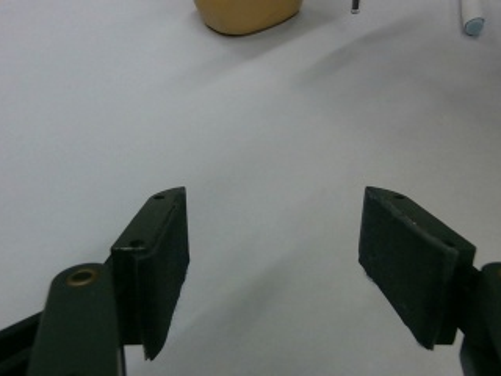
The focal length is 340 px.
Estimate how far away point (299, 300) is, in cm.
14.0
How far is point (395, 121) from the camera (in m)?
0.196
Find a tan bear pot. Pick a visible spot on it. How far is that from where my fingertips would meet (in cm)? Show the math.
Where the fingertips would meet: pixel (276, 210), depth ≈ 11.4 cm
Tan bear pot: pixel (237, 18), depth ≈ 23.1 cm
Ahead = object depth − fingertip depth = 23.1 − 11.4 = 11.7 cm
Right of the fingertips ≈ -1.6 cm
Down from the fingertips ≈ -12.3 cm
Total distance = √(ahead² + right² + down²) = √(11.7² + (-1.6)² + (-12.3)²) = 17.1 cm
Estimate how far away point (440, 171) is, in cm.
17.5
